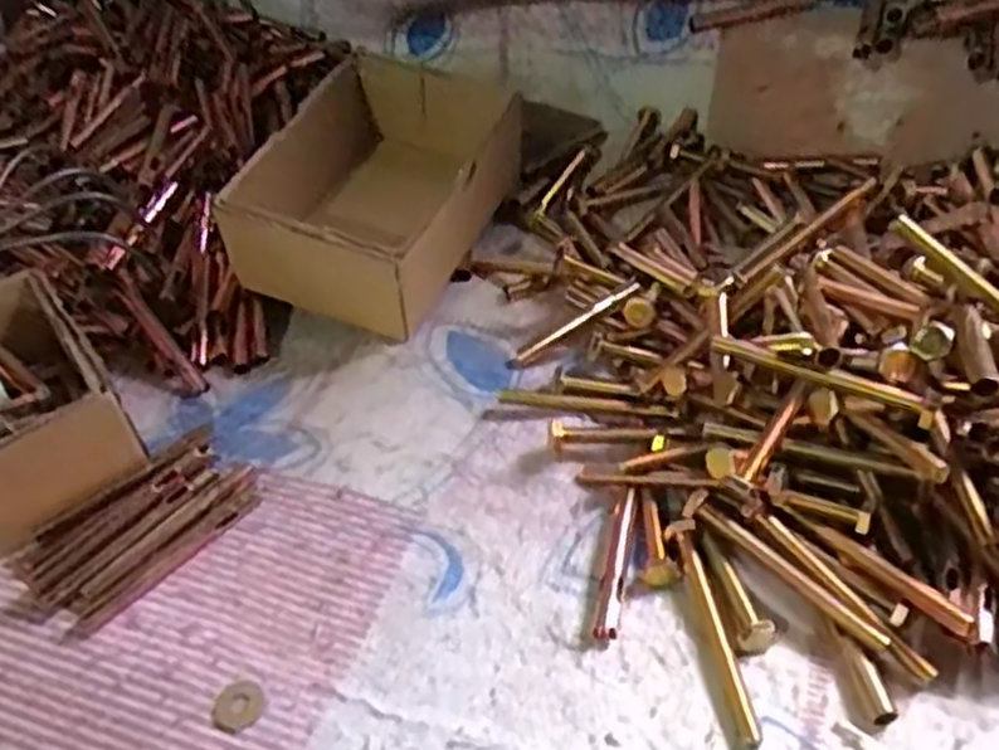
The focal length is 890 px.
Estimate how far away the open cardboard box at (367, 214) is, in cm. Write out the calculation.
Endpoints: (459, 75), (301, 309)
Actual size ≈ 19.2 cm
Size in pixels = √((459 − 301)² + (309 − 75)²) = 282 px
Distance = focal length × actual size / size in pixels = 890 × 19.2 / 282 = 60.6 cm
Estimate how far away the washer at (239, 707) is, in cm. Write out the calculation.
Endpoints: (212, 707), (265, 707)
Actual size ≈ 2.3 cm
Size in pixels = 265 − 212 = 53 px
Distance = focal length × actual size / size in pixels = 890 × 2.3 / 53 = 38.6 cm
